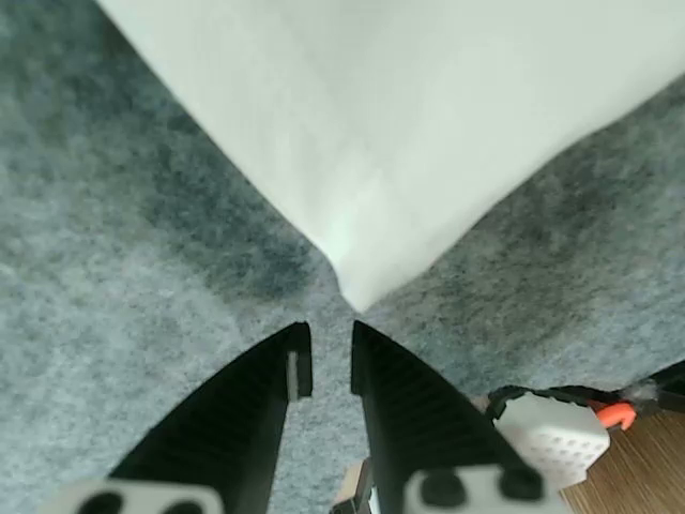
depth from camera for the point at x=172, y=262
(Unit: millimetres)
Roughly 104 mm.
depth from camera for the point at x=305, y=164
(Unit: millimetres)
Roughly 95 mm.
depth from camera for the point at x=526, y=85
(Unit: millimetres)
Roughly 91 mm.
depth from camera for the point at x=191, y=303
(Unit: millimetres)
Roughly 114 mm.
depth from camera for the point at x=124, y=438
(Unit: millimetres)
Roughly 140 mm.
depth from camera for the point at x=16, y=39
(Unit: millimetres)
Roughly 68 mm.
